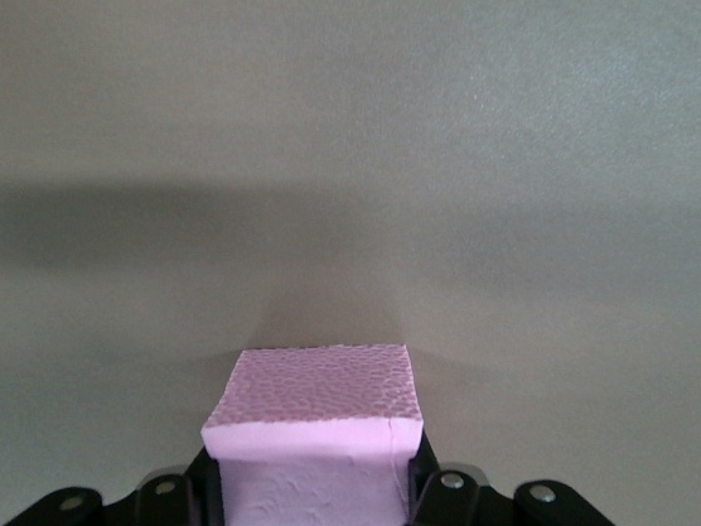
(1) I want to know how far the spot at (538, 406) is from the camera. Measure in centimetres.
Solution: 18.5 cm
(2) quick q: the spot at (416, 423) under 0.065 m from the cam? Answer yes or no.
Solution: no
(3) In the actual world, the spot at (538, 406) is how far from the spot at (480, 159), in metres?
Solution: 0.096 m
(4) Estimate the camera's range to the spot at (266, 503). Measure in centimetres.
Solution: 12.7 cm
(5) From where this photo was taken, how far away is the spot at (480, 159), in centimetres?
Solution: 16.6 cm
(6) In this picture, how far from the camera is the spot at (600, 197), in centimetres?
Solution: 16.8 cm
